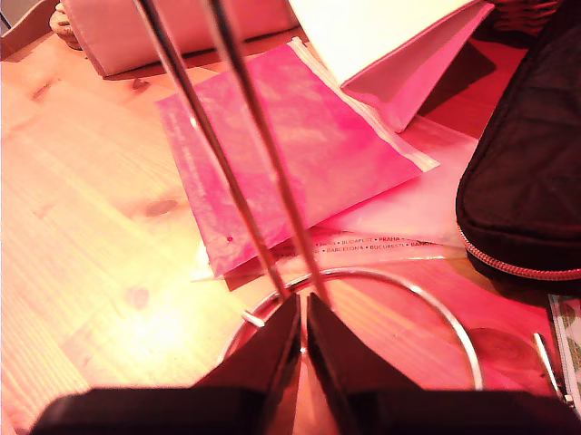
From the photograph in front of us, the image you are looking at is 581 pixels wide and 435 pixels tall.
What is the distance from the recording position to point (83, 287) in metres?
0.298

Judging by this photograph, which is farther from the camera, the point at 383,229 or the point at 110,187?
the point at 110,187

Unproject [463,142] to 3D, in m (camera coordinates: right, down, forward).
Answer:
(0.120, -0.055, 0.296)

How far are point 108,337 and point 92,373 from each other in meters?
0.023

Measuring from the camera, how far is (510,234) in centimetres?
18.7

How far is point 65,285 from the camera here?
30.3 centimetres

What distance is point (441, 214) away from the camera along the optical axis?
262 mm

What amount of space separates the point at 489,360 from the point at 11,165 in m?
0.473

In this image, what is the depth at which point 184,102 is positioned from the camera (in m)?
0.419

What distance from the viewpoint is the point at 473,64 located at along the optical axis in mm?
353

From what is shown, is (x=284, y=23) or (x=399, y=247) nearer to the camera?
(x=399, y=247)

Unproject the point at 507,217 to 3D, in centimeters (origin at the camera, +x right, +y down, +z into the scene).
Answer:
(9.7, -0.1, 19.0)

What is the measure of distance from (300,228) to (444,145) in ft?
0.405

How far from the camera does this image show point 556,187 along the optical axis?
0.190 m

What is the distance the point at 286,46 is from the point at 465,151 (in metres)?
0.246

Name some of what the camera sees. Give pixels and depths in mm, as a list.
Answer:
- stand (293, 211): 284 mm

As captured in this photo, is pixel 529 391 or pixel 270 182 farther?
pixel 270 182

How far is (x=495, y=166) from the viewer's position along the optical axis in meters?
0.214
